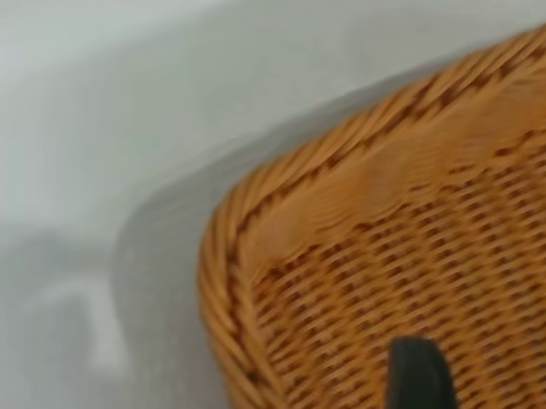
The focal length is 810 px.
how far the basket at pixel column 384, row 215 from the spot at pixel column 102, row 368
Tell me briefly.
Somewhere around 12.1 cm.
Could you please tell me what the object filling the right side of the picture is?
A woven orange-brown basket
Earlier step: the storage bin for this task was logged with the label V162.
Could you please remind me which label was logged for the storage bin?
The storage bin was logged with the label V162.
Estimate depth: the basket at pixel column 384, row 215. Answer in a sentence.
That's 32.0 cm.
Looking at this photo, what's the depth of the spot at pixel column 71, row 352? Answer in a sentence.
That's 28.1 cm.
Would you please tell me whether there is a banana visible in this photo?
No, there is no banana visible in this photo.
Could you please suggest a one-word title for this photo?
Wickerwork
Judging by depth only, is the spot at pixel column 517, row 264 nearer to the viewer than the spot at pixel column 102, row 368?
No
